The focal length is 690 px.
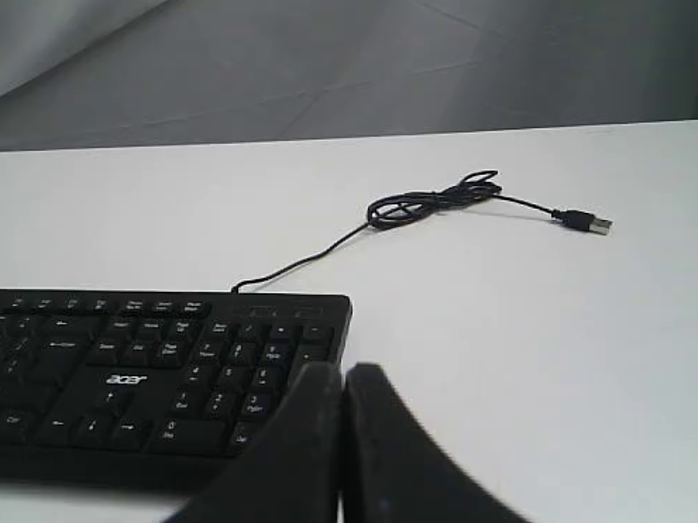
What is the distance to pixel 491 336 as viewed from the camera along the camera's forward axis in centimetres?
41.2

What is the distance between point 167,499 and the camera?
334 mm

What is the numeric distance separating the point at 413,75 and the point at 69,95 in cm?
56.9

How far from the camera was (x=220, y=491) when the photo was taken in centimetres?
7.5

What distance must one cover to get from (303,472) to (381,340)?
0.34m

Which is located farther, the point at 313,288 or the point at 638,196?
the point at 638,196

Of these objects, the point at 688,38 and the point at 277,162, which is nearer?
the point at 277,162

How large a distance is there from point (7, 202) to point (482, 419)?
483mm

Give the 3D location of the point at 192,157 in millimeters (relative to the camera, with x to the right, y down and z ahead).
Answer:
(-153, -102, 677)

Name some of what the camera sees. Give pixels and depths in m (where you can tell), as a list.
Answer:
- cable (432, 202)
- keyboard (107, 370): 0.388 m

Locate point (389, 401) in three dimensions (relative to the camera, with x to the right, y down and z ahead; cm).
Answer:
(0.6, 2.0, 9.9)

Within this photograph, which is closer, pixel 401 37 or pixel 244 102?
pixel 401 37

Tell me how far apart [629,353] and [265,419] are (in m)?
0.20

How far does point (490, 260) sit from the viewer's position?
480mm

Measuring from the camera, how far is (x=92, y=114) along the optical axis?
1.17m

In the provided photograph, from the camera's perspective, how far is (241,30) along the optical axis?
42.58 inches

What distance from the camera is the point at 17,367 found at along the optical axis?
394 mm

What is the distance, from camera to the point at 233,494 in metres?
0.07
